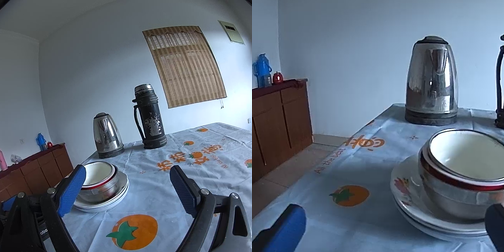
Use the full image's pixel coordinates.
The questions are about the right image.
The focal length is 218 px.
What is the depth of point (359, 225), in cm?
25.4
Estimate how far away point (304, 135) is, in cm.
237.1
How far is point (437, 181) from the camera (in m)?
0.204
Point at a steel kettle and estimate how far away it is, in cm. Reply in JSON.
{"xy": [432, 82], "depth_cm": 57.1}
